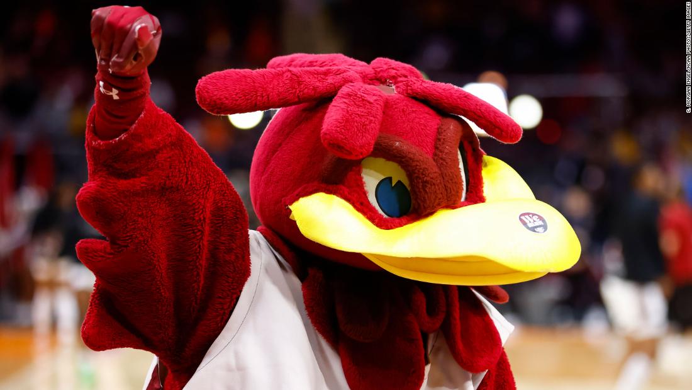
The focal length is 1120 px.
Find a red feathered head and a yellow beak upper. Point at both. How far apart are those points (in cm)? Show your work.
Red feathered head: at (379, 167), depth ≈ 157.5 cm
Yellow beak upper: at (454, 235), depth ≈ 148.3 cm
Gap in the image plane ≈ 13.3 cm
Depth gap = 157.5 - 148.3 = 9.2 cm
Distance = √(gap in the image plane² + depth gap²) = √(13.3² + 9.2²) = 16.2 cm
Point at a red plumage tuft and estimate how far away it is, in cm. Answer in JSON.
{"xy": [346, 104], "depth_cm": 154.3}
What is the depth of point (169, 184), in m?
1.475
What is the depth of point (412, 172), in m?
1.543
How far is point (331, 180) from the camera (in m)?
1.568
